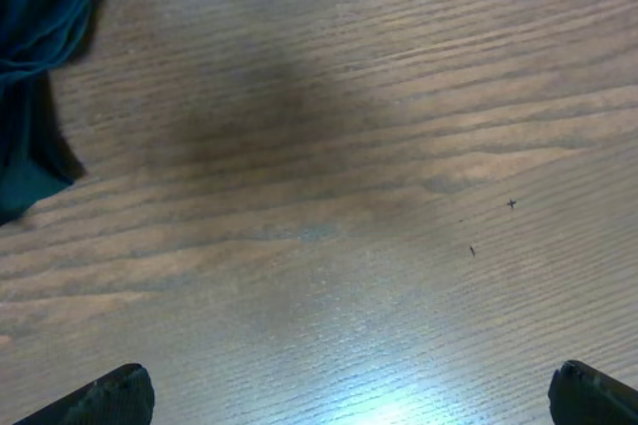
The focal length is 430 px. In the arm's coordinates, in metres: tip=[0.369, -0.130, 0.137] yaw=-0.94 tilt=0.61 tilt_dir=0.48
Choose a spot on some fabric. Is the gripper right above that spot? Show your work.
Fabric: pixel (3, 38)
Where the gripper would land: (324, 332)
Error right in the picture ≈ -0.142 m
Error up in the picture ≈ 0.127 m
Picture right, in the arm's axes = (cos(yaw), sin(yaw)) = (cos(-0.94), sin(-0.94)) = (0.590, -0.808)
Picture up, in the arm's axes = (-sin(yaw), cos(yaw)) = (0.808, 0.590)
Move = error right × picture right + error up × picture up = -0.142 × (0.590, -0.808) + 0.127 × (0.808, 0.590) = (0.019, 0.190) m
Target = tip + move = (0.369, -0.130) + (0.019, 0.190) = (0.388, 0.060) m
Length of the move = √(0.019² + 0.190²) = 0.191 m
Lined up (within 0.02 m)? 0.191 ≥ 0.02, so no
